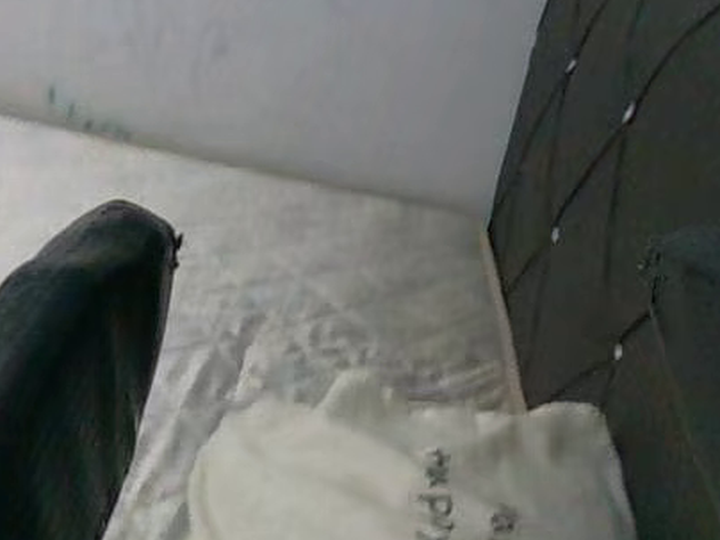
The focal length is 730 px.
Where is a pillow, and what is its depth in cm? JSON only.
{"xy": [403, 537], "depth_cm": 41.1}
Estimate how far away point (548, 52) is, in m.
1.055
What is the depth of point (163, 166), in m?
1.252
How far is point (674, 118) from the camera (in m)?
0.580
